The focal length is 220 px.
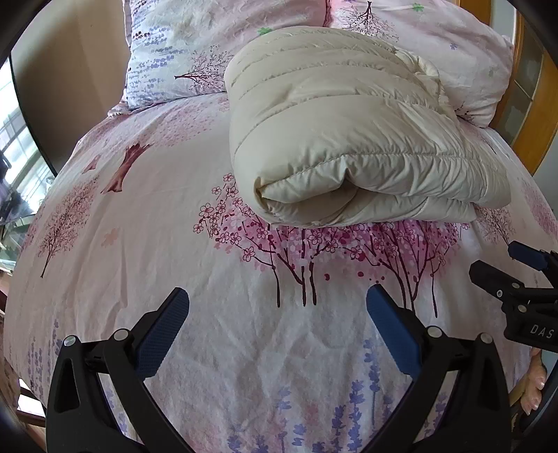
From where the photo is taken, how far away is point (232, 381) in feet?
0.332

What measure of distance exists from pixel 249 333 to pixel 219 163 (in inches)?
6.56

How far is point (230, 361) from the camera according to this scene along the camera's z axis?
0.109 meters

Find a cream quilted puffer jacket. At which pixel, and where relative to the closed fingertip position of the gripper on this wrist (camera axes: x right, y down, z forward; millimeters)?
(349,139), offset (33, -76, -41)

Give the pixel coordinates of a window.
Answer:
[14,146]

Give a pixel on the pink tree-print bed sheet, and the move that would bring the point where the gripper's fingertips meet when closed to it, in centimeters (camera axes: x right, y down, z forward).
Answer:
(157, 227), offset (-10.4, -3.5, 3.5)

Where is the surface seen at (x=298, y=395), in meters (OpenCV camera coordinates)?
(0.012, 0.098, 0.096)

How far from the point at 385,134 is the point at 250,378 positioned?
153 millimetres

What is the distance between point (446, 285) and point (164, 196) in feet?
0.872

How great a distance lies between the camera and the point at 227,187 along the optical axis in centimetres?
19.0

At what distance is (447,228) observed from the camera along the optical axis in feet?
0.535

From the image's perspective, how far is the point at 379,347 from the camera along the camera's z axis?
0.110 m

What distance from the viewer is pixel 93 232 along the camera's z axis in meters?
0.162

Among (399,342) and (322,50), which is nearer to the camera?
(399,342)

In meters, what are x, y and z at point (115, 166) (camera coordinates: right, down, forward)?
(-0.221, -0.084, 0.222)

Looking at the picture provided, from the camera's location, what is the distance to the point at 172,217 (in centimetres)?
17.1

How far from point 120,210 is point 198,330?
0.494 ft

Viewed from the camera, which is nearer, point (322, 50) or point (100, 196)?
point (322, 50)

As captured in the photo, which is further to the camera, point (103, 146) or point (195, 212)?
point (103, 146)

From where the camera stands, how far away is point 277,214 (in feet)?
0.368
